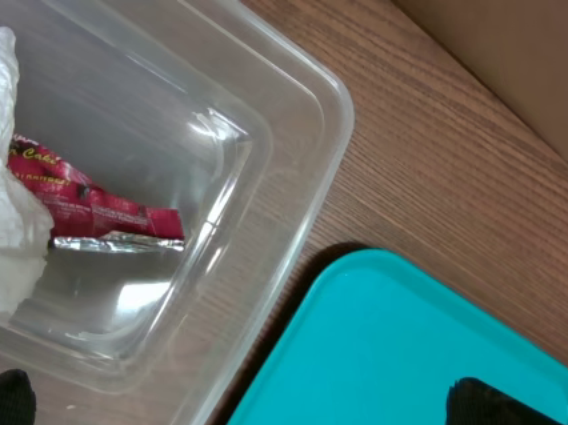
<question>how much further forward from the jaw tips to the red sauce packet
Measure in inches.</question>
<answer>5.1</answer>
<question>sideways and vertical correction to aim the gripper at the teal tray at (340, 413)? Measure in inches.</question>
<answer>right by 2.8; down by 6.9</answer>
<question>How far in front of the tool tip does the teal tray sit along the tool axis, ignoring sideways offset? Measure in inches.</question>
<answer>6.1</answer>
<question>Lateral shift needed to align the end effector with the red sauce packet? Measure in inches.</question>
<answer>left by 2.7</answer>
